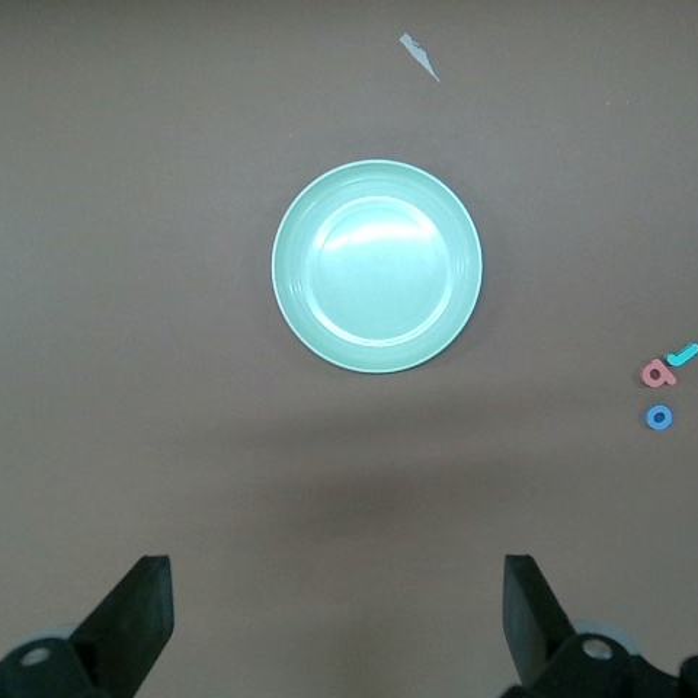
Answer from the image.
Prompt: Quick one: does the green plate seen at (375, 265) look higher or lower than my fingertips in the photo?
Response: Higher.

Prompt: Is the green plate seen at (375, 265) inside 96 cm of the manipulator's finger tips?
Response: Yes.

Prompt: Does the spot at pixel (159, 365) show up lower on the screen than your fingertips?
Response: No.

